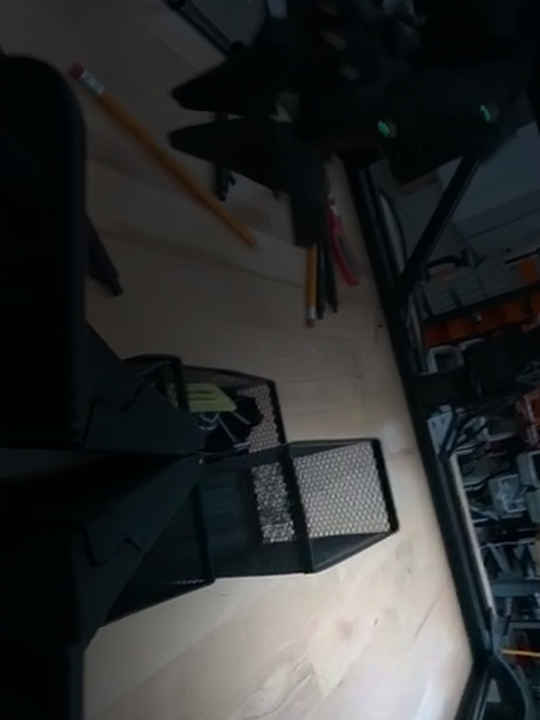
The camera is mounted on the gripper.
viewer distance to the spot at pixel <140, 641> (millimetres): 222
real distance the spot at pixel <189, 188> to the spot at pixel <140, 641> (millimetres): 302
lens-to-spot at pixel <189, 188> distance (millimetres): 370
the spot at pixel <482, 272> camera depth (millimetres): 2612
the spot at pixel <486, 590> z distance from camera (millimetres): 684
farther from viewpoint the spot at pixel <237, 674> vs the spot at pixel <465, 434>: spot at pixel <465, 434>
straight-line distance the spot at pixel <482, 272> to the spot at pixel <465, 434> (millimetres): 2180
